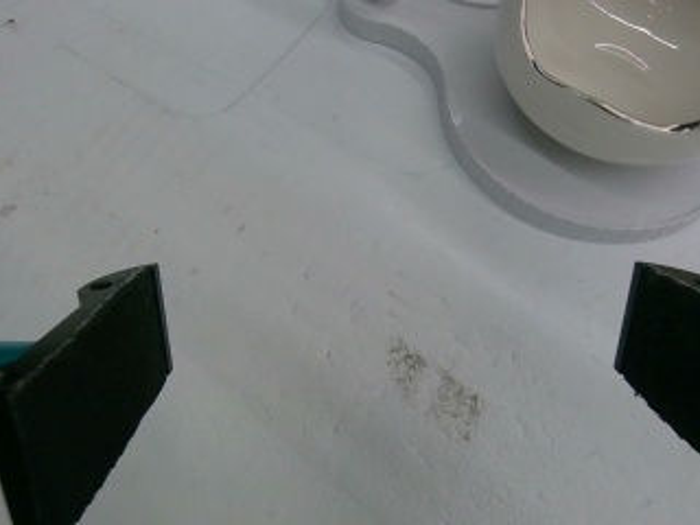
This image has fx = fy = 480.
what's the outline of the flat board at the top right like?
It has a wavy, curved edge.

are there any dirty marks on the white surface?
Yes, a few brownish smudges.

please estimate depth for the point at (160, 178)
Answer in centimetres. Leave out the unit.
26.0

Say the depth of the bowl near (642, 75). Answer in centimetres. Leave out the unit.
27.0

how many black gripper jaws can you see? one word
Two

